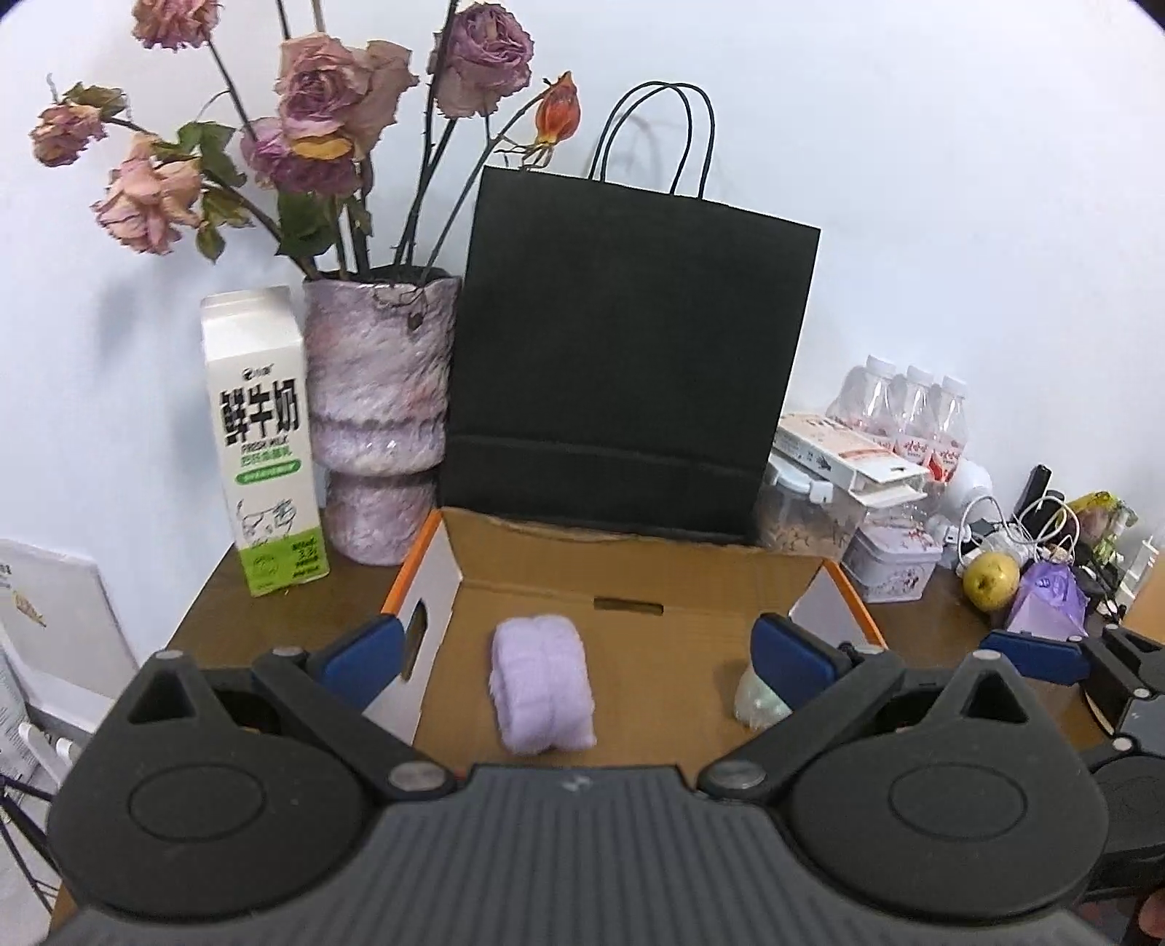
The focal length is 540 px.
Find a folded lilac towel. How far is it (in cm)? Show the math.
Position in the image: (543, 681)
Opposite edges: (489, 690), (589, 679)
Apparent size = sqrt((589 - 489)^2 + (690 - 679)^2) = 101 px
Real size: about 6.2 cm
Depth = focal length * real size / apparent size = 540 * 6.2 / 101 = 33.1 cm
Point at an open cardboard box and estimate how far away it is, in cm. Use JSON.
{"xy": [634, 583], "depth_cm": 43.5}
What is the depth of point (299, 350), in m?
0.331
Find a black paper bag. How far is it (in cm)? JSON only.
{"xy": [627, 350], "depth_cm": 38.6}
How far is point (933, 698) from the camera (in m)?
0.077
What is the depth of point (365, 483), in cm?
41.1
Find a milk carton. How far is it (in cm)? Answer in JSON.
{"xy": [266, 444], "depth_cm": 34.1}
